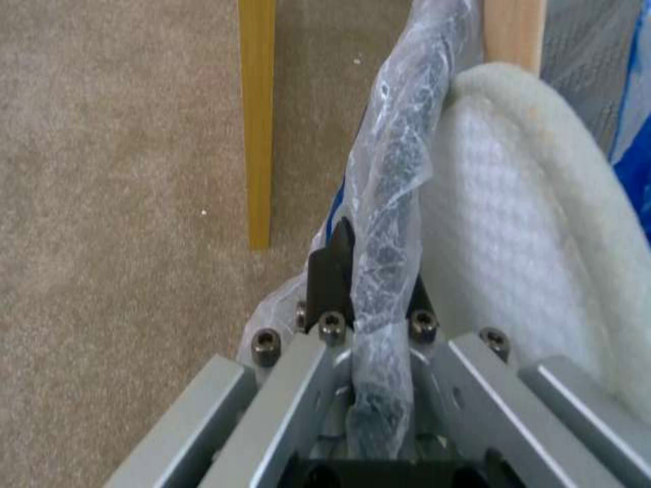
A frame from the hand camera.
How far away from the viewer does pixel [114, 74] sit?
49.2 centimeters
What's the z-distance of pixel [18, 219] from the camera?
37.9 centimeters
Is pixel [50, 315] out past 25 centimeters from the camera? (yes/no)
yes
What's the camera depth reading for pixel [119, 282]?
36.6 centimeters
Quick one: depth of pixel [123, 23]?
54.5 centimeters
